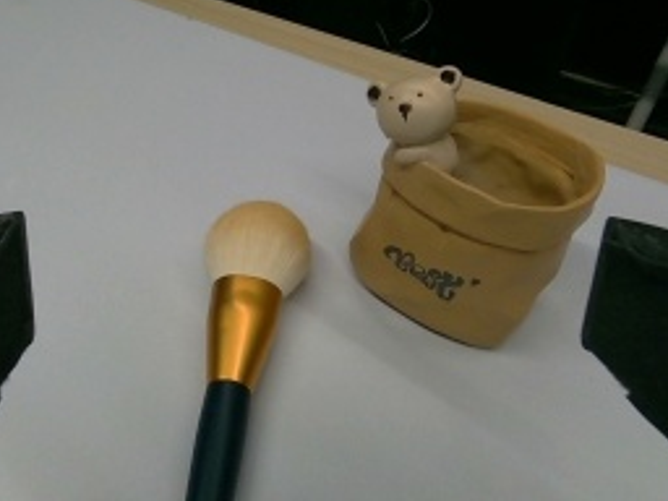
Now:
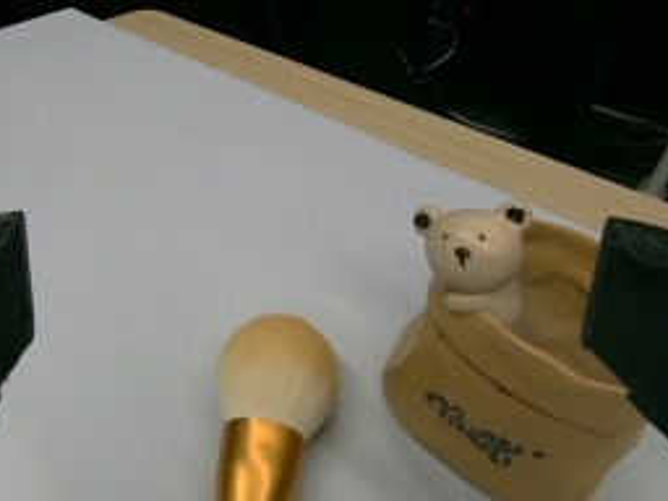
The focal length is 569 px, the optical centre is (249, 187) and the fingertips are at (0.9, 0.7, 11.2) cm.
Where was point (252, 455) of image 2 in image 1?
[236, 301]
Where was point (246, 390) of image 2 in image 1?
[230, 254]
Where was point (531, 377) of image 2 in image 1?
[466, 209]
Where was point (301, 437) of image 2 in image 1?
[279, 290]
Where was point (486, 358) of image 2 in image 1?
[430, 202]
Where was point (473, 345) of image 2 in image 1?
[419, 193]
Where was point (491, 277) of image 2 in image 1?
[429, 128]
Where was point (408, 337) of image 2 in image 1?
[369, 211]
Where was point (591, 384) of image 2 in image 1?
[511, 206]
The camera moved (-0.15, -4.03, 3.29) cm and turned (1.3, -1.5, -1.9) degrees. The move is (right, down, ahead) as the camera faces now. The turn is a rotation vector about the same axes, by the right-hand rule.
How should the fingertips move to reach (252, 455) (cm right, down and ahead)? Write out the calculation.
In image 1: (236, 301)
Lens distortion: small
Corrected for the turn = (236, 301) rotated by (-1.3, 1.5, 1.9) degrees = (247, 314)
Parallax in y = 314 - 455 = -141 px
Pixels from centre = 314 - 187 = 127 px
Depth = (focal length · move down - pixels from centre · move ahead) / parallax = (569 · (-4.03) - 127 · 3.29) / (-141) = (-2293.07 - 417.83) / (-141) = -2710.9 / (-141) = 19.2 cm
Right of the camera = (x - centre x) · depth / focal length = (252 - 249) · 19.2 / 569 = 0.1 cm
Down from the camera = (y - centre y) · depth / focal length = (455 - 187) · 19.2 / 569 = 9.0 cm
From the fingertips = (right, down, depth) - fingertips = (0.1, 9.0, 19.2) - (0.9, 0.7, 11.2) = (-0.8, 8.3, 8.0) cm
Would the fingertips close on that exact spot? no
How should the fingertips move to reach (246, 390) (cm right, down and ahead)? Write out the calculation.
In image 1: (230, 254)
Lens distortion: small
Corrected for the turn = (230, 254) rotated by (-1.3, 1.5, 1.9) degrees = (242, 267)
Parallax in y = 267 - 390 = -123 px
Pixels from centre = 267 - 187 = 80 px
Depth = (focal length · move down - pixels from centre · move ahead) / parallax = (569 · (-4.03) - 80 · 3.29) / (-123) = (-2293.07 - 263.2) / (-123) = -2556.27 / (-123) = 20.8 cm
Right of the camera = (x - centre x) · depth / focal length = (246 - 249) · 20.8 / 569 = -0.1 cm
Down from the camera = (y - centre y) · depth / focal length = (390 - 187) · 20.8 / 569 = 7.4 cm
From the fingertips = (right, down, depth) - fingertips = (-0.1, 7.4, 20.8) - (0.9, 0.7, 11.2) = (-1.0, 6.7, 9.6) cm
Would the fingertips close on that exact spot? no
